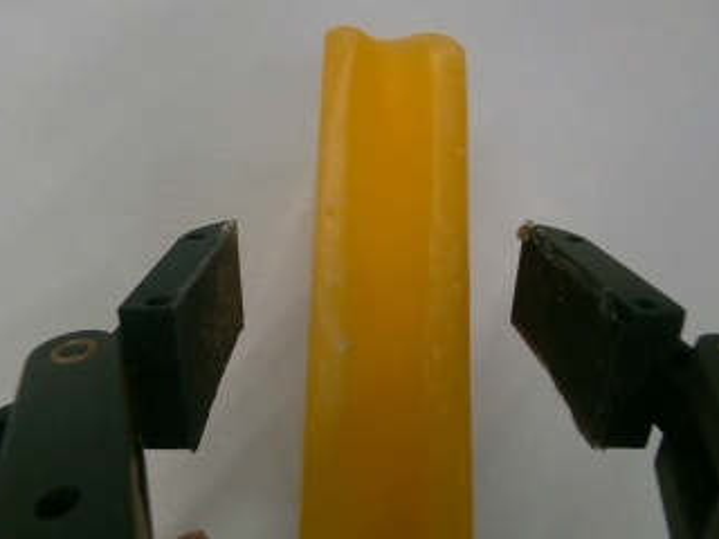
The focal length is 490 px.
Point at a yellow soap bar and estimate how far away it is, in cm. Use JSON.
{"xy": [385, 474], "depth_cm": 7.9}
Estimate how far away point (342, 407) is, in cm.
8.0
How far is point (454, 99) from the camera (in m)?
0.094
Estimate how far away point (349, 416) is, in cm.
8.0
